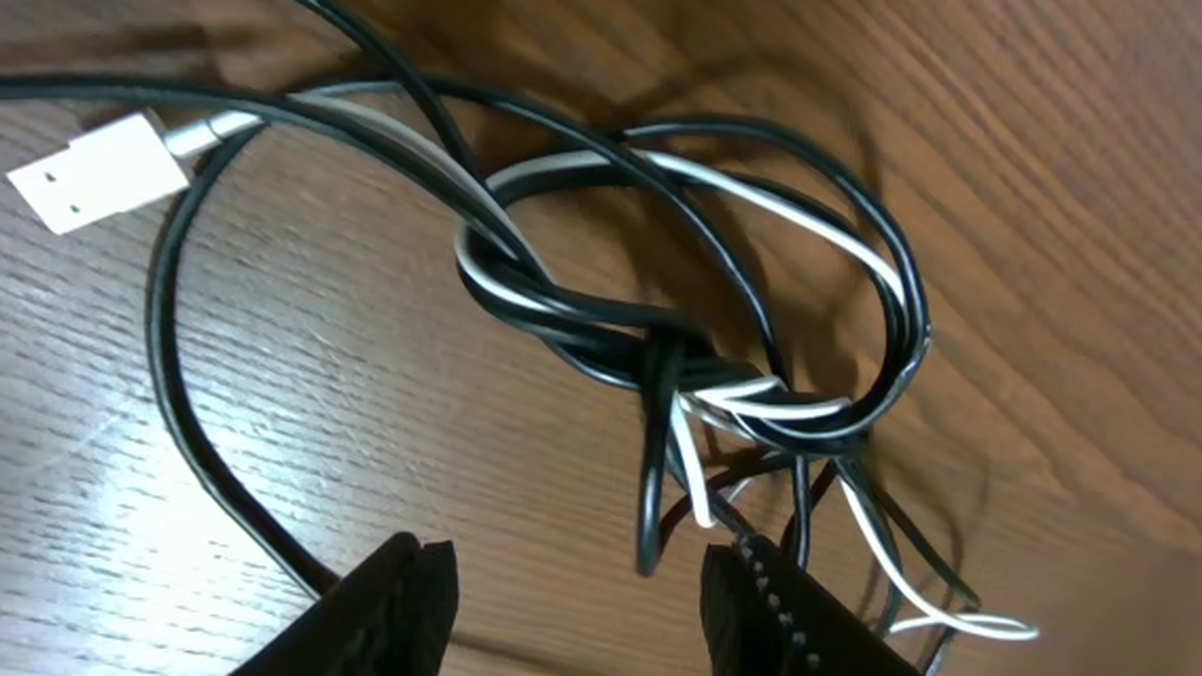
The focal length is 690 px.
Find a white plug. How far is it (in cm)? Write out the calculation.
Position in the image: (117, 170)
Edges: (33, 206), (167, 147)
Span in the image = sqrt((167 - 33)^2 + (206 - 147)^2) = 146 px
Physical span: about 2.9 cm
Depth = focal length * physical span / span in the image = 690 * 2.9 / 146 = 13.7 cm
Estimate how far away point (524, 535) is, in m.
0.202
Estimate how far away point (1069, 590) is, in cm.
30.8
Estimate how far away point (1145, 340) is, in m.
0.258
